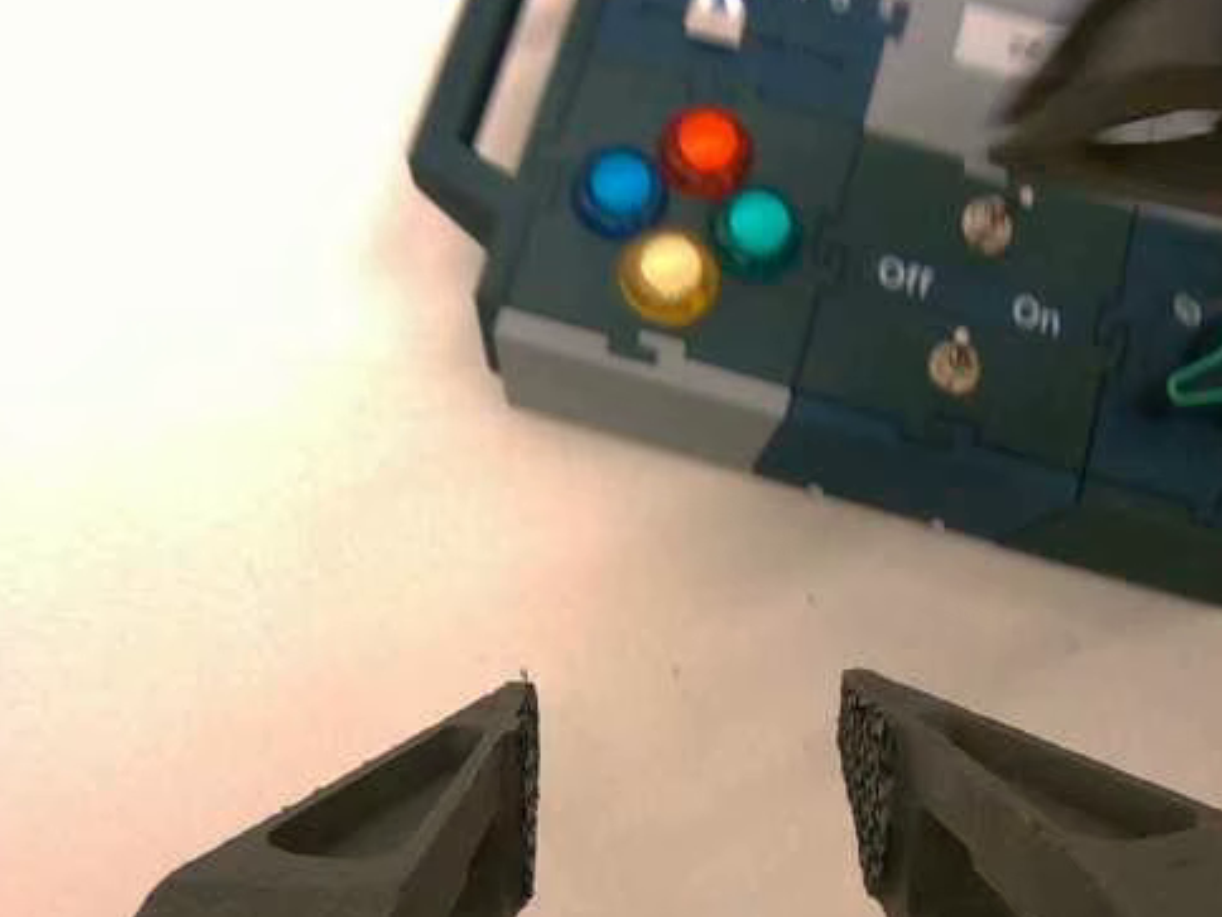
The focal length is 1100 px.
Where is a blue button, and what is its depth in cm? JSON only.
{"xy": [617, 188], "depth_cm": 36.2}
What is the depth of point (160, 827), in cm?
40.8
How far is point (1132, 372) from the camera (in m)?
0.366
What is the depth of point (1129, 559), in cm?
39.9
